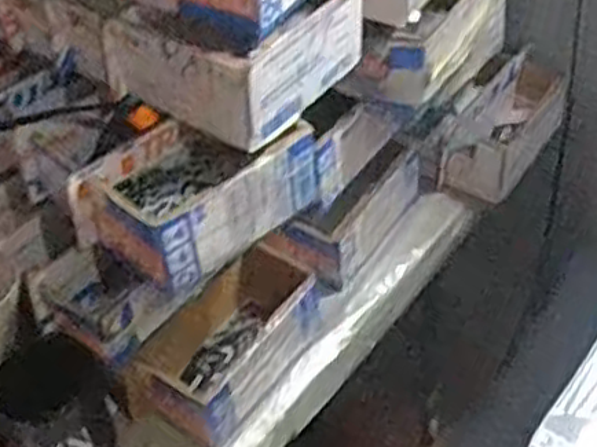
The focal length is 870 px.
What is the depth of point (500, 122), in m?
0.89
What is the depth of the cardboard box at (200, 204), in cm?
66.3
